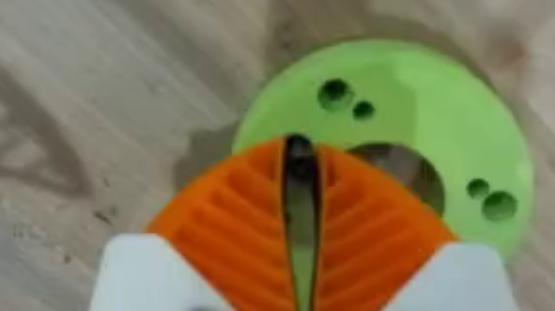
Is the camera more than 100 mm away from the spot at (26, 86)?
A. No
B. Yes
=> B
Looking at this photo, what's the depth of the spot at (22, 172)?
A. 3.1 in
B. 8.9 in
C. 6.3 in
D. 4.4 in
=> B
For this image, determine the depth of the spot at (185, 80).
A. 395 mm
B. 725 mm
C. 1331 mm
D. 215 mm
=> D
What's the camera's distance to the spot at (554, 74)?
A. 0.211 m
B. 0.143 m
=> A
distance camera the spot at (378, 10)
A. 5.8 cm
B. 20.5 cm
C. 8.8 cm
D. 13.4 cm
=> B
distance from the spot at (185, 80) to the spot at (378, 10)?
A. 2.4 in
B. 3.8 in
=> A
